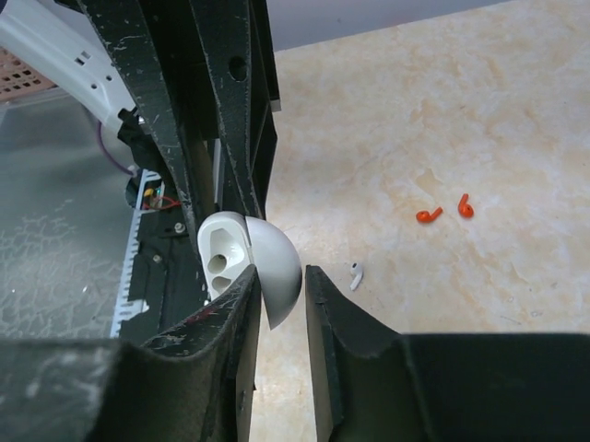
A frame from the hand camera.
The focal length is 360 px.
Prompt: What's the z-distance of pixel (241, 419) from the camera? Measure in mm. Roughly is fine. Just the number.
Response: 86

Prompt: I'm trying to tell which is farther from the camera, pixel (155, 317) or pixel (167, 131).
Response: pixel (155, 317)

Prompt: Out of pixel (525, 239) and pixel (422, 105), which is closer in?
Response: pixel (525, 239)

Prompt: How far is pixel (92, 81) from where the picture was taken? Measure in mm. Roughly is fine. Just the number.
Response: 380

Prompt: I want to know how far pixel (409, 174) is from the camera. Measure in mm. Roughly is fine. Just the number.
Response: 468

Prompt: How far is pixel (422, 105) from pixel (92, 81)? Measure in mm. Roughly is fine. Just the number.
Response: 423

